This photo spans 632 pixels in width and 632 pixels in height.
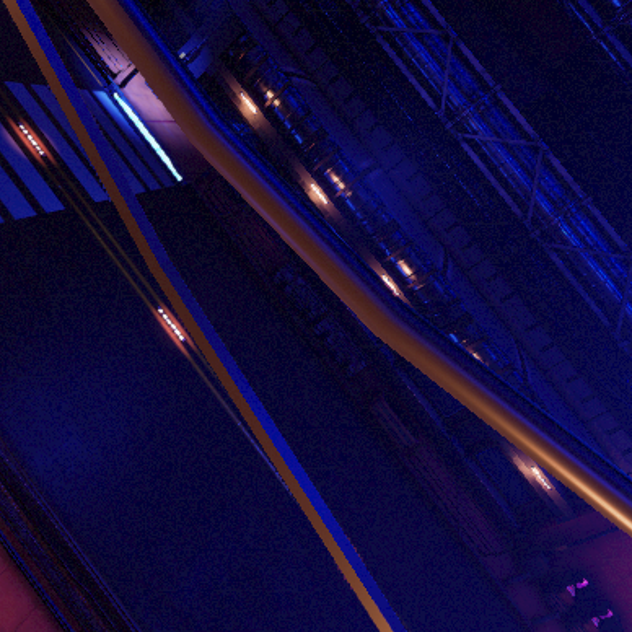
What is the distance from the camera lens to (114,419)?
11023 mm

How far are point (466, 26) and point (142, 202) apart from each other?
22486 millimetres

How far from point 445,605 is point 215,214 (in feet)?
50.0

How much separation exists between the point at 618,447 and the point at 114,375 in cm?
2051

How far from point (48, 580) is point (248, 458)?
6570 mm

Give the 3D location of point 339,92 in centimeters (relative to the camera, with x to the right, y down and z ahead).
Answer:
(93, -929, 2074)

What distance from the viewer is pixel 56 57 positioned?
953mm

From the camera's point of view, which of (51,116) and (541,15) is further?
(541,15)

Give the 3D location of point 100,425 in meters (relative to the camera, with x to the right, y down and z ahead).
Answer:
(-4.47, 2.22, 10.62)

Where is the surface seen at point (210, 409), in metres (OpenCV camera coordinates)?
(-2.81, 2.37, 13.81)

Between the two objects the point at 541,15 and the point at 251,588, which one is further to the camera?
the point at 541,15

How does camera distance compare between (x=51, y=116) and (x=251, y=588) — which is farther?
(x=51, y=116)

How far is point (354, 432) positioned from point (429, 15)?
16226 millimetres

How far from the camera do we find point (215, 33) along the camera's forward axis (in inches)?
817

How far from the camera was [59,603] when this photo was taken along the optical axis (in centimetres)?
819

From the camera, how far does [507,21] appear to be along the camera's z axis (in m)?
28.7

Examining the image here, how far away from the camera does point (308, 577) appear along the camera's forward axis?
1365 centimetres

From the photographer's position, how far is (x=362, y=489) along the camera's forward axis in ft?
59.3

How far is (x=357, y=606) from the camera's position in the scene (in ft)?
48.1

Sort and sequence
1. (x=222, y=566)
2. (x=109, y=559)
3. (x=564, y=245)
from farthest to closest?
(x=564, y=245), (x=222, y=566), (x=109, y=559)

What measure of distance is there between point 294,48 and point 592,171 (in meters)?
28.4

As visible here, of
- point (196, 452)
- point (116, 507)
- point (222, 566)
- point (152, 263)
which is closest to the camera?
point (152, 263)

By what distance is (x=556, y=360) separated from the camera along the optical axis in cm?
2269
